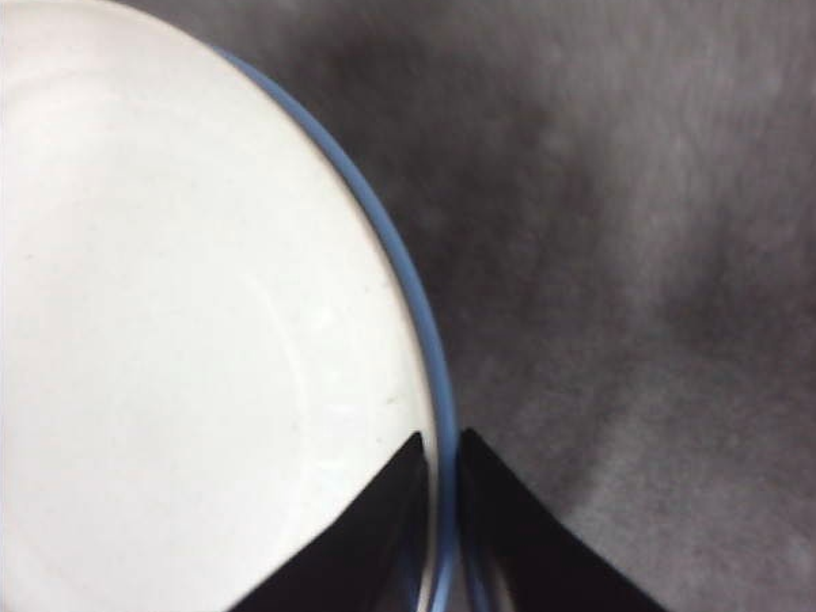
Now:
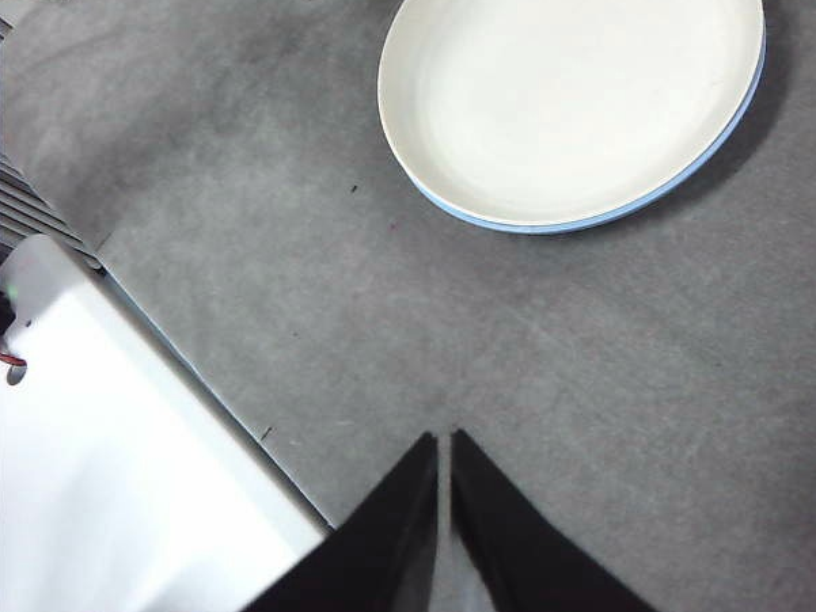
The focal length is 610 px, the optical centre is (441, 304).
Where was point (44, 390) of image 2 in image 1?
out of view
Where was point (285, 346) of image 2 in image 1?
out of view
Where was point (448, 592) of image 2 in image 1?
out of view
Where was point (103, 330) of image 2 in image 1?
out of view
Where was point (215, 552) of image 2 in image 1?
out of view
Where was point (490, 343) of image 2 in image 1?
out of view
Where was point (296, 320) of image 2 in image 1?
out of view
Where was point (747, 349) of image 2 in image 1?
out of view
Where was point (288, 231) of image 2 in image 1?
out of view
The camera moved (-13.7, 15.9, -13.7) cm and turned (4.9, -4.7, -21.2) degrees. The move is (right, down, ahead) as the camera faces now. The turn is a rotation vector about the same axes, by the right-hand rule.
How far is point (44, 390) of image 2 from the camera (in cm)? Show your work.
In image 1: out of view, so can't triangulate
Estimated depth: about 42.6 cm
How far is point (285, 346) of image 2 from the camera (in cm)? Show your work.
In image 1: out of view, so can't triangulate
Estimated depth: about 36.7 cm
